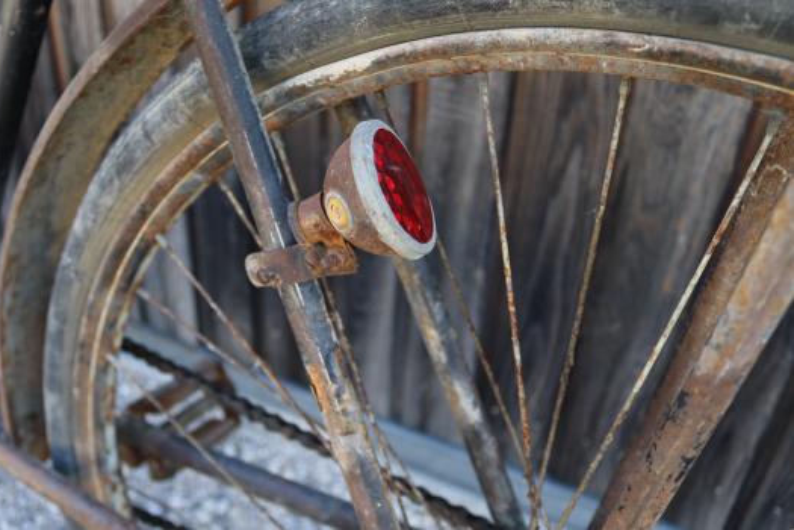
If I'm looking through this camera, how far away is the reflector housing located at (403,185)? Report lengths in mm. 578
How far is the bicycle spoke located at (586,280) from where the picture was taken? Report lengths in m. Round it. 0.62
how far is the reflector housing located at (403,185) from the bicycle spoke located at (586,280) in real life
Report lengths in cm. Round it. 11
